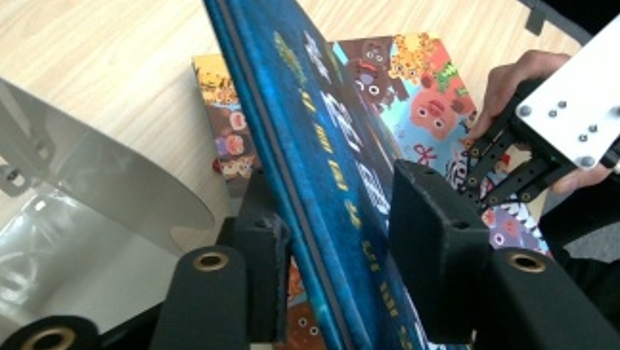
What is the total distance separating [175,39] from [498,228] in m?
0.338

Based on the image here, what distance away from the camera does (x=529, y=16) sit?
0.539m

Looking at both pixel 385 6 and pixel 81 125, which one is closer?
pixel 81 125

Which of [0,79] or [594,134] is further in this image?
[594,134]

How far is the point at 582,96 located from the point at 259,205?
0.758ft

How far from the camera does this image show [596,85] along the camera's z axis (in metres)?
0.232

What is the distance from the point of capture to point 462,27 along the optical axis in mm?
495

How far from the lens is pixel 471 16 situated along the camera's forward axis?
50.9 centimetres

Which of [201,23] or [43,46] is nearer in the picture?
[43,46]

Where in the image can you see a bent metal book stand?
(44,175)

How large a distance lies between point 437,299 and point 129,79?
1.146 ft

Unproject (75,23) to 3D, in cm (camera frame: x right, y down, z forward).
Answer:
(-20.8, -13.4, 36.1)

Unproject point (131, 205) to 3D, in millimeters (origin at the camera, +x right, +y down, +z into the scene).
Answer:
(-104, 18, 241)

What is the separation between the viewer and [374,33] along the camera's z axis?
1.491 feet

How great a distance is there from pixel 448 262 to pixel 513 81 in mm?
263

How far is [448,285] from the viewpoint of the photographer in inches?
3.01

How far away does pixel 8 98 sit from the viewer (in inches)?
6.82

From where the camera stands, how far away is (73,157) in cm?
20.6
